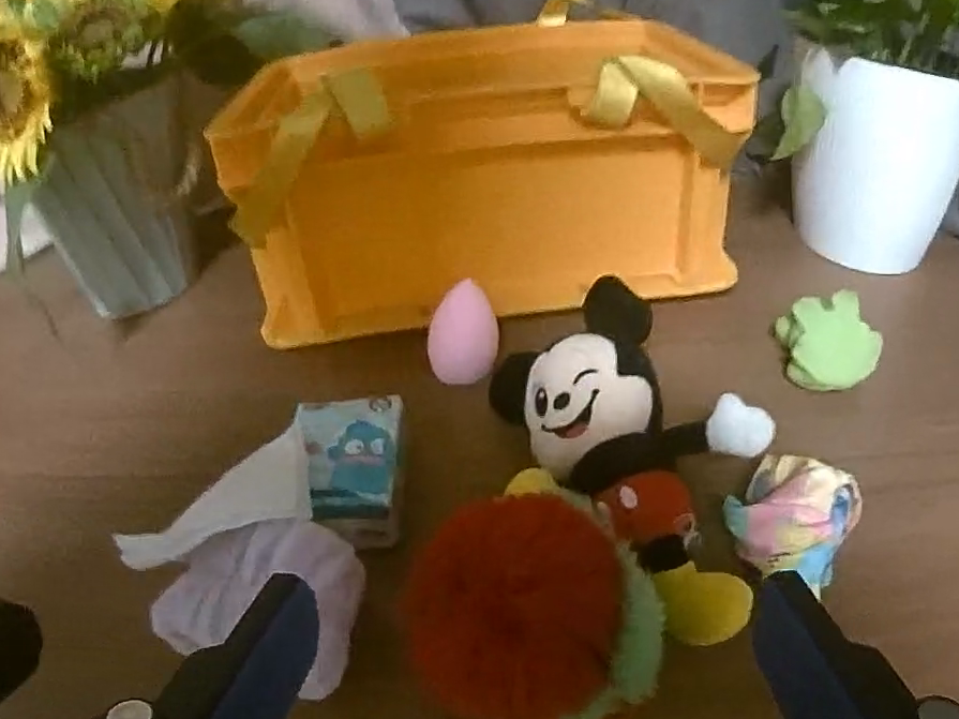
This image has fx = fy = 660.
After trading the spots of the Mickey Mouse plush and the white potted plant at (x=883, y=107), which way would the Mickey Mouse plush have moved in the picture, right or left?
Right.
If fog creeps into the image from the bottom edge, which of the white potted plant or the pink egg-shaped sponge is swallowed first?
The pink egg-shaped sponge.
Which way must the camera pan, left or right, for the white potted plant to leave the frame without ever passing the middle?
Left.
